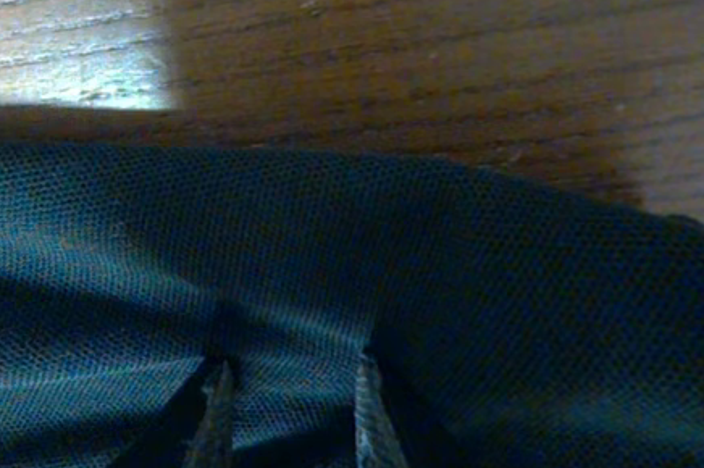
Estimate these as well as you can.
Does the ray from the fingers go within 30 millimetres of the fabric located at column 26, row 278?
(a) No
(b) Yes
a
